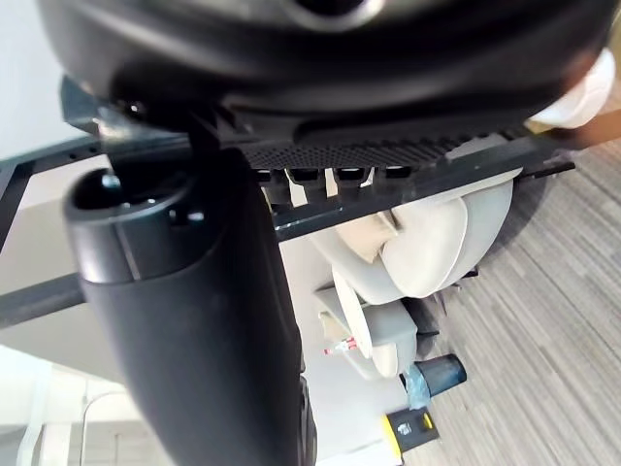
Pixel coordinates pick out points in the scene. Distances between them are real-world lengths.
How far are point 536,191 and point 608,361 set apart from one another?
526mm

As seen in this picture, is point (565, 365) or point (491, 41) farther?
point (565, 365)

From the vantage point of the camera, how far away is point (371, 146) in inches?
2.60

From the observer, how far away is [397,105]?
0.164ft

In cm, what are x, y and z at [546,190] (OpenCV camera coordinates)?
(69.5, -13.5, 88.7)

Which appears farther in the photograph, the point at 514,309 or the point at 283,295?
the point at 514,309

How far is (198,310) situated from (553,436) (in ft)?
5.02

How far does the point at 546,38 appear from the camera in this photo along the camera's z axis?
0.04 metres

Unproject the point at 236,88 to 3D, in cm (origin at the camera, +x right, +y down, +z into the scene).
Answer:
(-1.3, -2.4, 4.8)

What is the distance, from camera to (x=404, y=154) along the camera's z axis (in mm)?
72

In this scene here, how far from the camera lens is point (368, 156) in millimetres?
75

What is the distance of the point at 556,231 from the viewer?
887 mm

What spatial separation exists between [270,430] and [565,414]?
138.1 centimetres

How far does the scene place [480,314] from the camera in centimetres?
130.2

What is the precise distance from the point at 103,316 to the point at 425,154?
75 millimetres

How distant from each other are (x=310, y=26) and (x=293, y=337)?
67 mm

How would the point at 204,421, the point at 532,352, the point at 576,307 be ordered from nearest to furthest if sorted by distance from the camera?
1. the point at 204,421
2. the point at 576,307
3. the point at 532,352

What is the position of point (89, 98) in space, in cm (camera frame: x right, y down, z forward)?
(-4.2, -2.5, 5.3)

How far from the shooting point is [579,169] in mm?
793

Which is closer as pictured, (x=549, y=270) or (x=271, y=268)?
(x=271, y=268)

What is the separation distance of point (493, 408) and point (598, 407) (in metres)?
0.59

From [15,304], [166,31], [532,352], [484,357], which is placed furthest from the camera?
[484,357]

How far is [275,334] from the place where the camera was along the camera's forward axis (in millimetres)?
68
